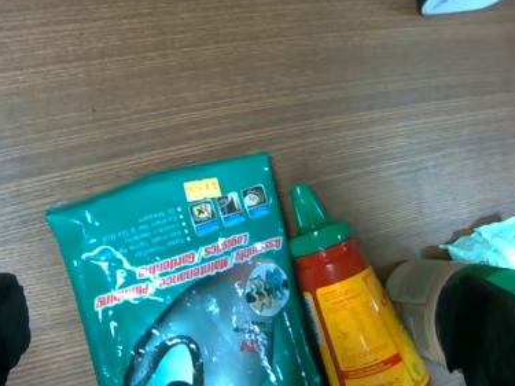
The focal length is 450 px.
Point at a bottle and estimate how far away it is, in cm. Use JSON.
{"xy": [365, 344], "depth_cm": 25.5}
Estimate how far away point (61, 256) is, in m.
0.263
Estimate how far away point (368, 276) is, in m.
0.270
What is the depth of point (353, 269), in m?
0.268
